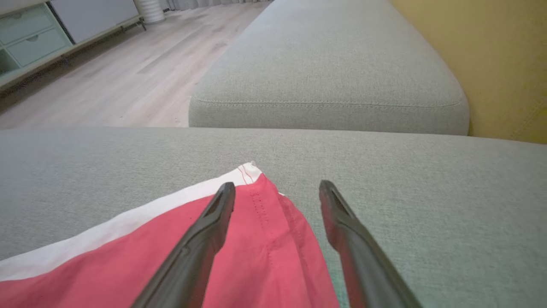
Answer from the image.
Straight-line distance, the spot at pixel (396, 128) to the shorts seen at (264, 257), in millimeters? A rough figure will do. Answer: 346 mm
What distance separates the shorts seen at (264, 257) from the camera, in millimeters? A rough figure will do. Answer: 130 mm
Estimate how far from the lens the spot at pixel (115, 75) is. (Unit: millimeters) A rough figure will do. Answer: 1540 mm
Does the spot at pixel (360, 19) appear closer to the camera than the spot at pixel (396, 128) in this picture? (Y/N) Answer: N
